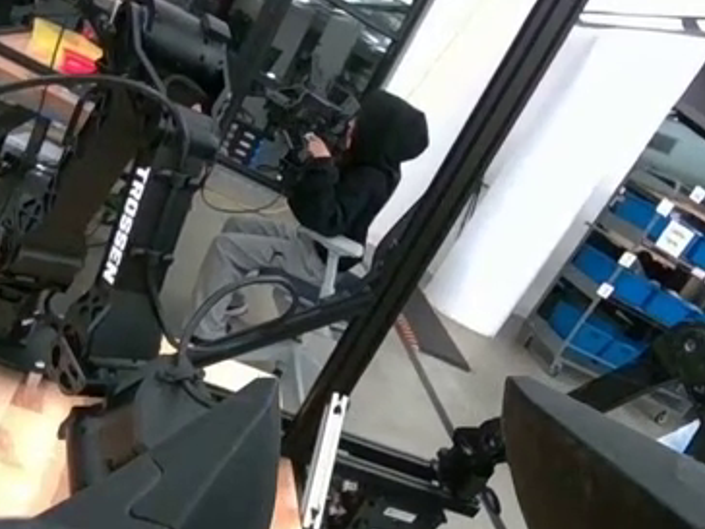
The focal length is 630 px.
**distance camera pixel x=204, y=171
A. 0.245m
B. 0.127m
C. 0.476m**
C

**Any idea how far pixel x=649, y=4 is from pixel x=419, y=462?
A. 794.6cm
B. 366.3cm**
B

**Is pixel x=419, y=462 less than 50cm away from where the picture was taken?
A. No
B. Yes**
A

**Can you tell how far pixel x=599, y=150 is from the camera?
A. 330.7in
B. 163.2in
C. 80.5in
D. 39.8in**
B

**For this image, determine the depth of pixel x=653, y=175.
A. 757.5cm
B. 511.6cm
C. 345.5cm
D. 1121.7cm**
B

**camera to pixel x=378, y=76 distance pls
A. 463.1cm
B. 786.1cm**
A

